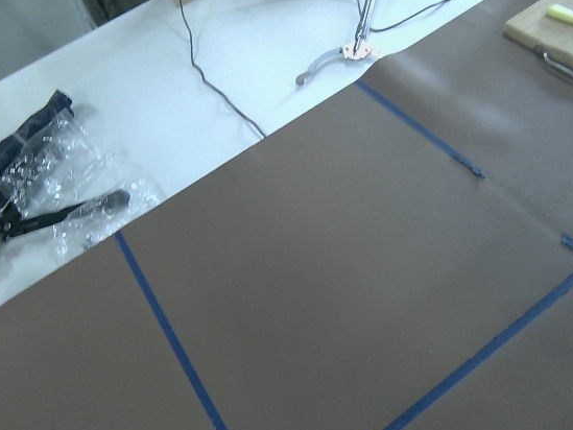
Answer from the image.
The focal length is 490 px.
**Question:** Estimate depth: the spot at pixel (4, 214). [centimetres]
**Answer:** 74.4 centimeters

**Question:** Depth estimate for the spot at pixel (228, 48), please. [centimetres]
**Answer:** 90.2 centimeters

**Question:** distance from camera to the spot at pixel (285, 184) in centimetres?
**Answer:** 59.1 centimeters

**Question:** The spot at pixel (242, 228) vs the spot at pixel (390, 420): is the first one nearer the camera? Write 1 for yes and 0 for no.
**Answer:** 0

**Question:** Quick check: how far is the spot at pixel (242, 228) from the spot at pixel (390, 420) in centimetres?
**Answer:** 26.3 centimeters

